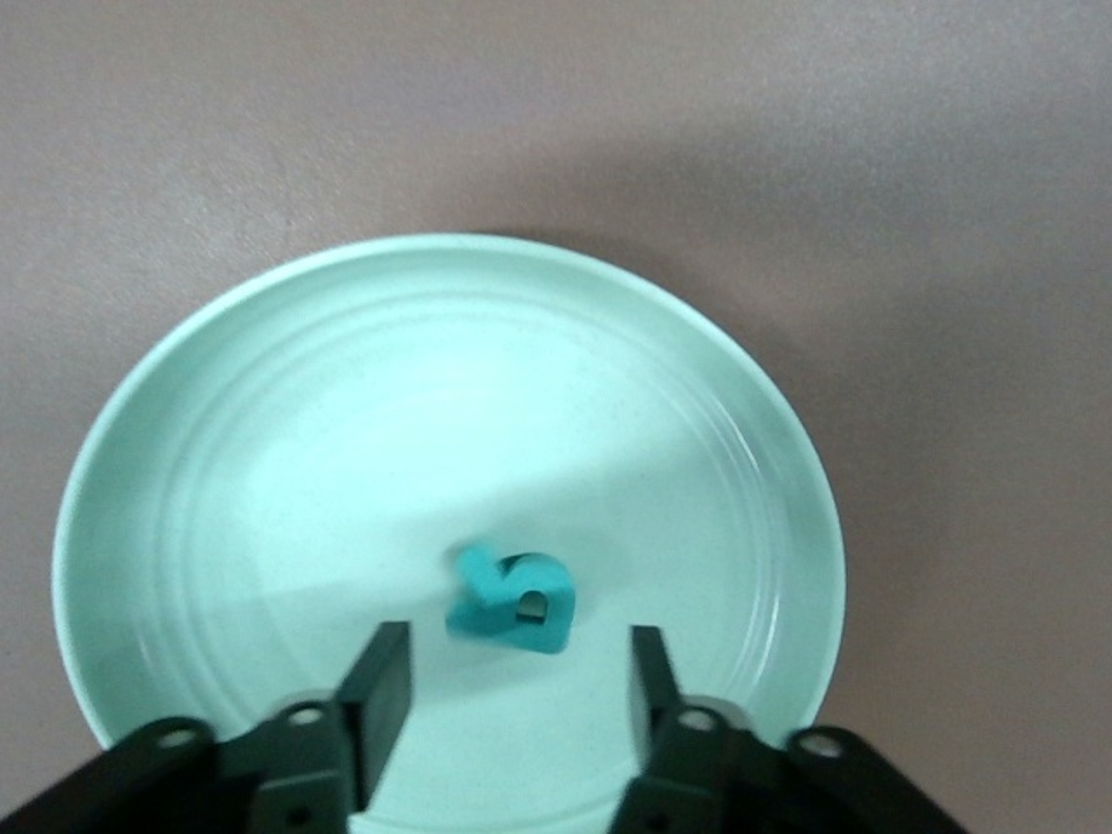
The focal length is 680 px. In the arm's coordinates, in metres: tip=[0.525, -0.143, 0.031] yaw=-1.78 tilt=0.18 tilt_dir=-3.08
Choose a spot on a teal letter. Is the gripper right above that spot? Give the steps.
Teal letter: pixel (509, 600)
Spot straight below the gripper: (520, 625)
Offset right in the picture ≈ -0.003 m
Offset up in the picture ≈ 0.009 m
Picture right, in the arm's axes = (cos(yaw), sin(yaw)) = (cos(-1.78), sin(-1.78)) = (-0.208, -0.978)
Picture up, in the arm's axes = (-sin(yaw), cos(yaw)) = (0.978, -0.208)
Move = offset right * picture right + offset up * picture up = -0.003 * (-0.208, -0.978) + 0.009 * (0.978, -0.208) = (0.009, 0.001) m
New position = tip + move = (0.525, -0.143) + (0.009, 0.001) = (0.534, -0.142) m
Distance to move = sqrt(0.009^2 + 0.001^2) = 0.009 m
Lined up (within 0.02 m)? 0.009 < 0.02, so yes
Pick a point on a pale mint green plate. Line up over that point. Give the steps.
Pale mint green plate: pixel (261, 452)
Spot straight below the gripper: (520, 625)
Offset right in the picture ≈ -0.068 m
Offset up in the picture ≈ 0.050 m
Picture right, in the arm's axes = (cos(yaw), sin(yaw)) = (cos(-1.78), sin(-1.78)) = (-0.208, -0.978)
Picture up, in the arm's axes = (-sin(yaw), cos(yaw)) = (0.978, -0.208)
Move = offset right * picture right + offset up * picture up = -0.068 * (-0.208, -0.978) + 0.050 * (0.978, -0.208) = (0.063, 0.056) m
New position = tip + move = (0.525, -0.143) + (0.063, 0.056) = (0.588, -0.087) m
Distance to move = sqrt(0.063^2 + 0.056^2) = 0.084 m
Lined up already (within 0.02 m)? 0.084 >= 0.02, so no
